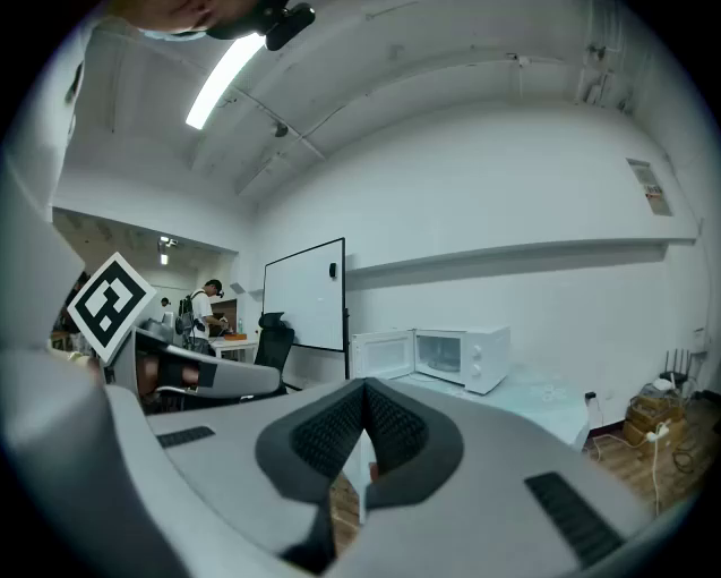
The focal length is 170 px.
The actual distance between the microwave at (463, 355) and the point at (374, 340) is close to 418 mm.
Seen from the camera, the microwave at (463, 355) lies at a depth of 646 mm.
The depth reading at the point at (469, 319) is 1074 mm.
